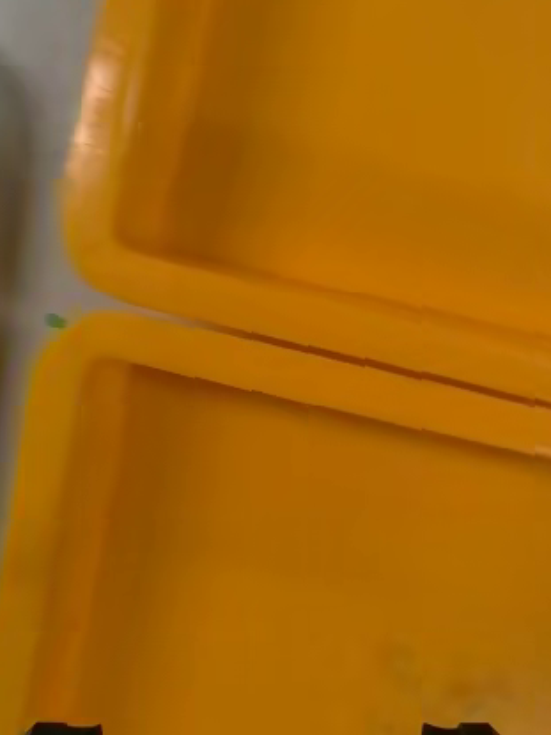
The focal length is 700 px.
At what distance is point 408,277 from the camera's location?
272 millimetres

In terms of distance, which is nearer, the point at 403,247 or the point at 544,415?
the point at 544,415

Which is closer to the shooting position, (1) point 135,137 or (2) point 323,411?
(1) point 135,137

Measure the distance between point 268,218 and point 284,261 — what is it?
0.68 inches

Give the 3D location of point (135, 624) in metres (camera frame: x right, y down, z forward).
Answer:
(-0.059, 0.108, 0.289)

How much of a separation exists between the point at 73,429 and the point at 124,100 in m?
0.10

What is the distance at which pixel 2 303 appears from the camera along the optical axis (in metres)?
0.28

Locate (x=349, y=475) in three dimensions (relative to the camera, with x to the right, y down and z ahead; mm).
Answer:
(30, 44, 280)

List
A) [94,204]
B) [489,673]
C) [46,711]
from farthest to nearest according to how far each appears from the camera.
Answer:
[489,673] → [46,711] → [94,204]

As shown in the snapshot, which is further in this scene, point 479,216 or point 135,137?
point 479,216

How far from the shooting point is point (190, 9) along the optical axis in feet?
0.83

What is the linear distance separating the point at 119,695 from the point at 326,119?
25.0cm

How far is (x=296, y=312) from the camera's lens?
0.690 ft

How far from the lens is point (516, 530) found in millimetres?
281

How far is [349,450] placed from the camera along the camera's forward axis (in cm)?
27.9

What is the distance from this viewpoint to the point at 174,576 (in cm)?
28.6

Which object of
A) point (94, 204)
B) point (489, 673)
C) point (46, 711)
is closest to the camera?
point (94, 204)

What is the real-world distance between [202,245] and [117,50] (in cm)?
8.4

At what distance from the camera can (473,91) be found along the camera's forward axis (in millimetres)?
265

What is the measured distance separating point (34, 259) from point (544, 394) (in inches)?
7.65

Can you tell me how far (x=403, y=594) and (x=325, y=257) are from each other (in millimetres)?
140

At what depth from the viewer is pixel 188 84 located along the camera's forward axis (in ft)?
0.86

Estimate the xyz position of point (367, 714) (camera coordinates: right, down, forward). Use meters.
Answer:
(0.039, 0.148, 0.290)
